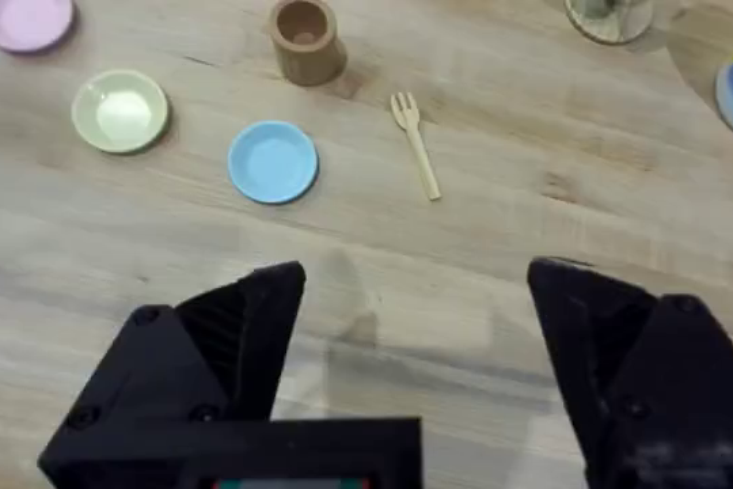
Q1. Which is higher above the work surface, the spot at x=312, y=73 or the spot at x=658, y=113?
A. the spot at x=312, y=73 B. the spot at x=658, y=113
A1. A. the spot at x=312, y=73

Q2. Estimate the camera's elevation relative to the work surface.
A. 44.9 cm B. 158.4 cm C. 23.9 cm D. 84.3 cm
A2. A. 44.9 cm

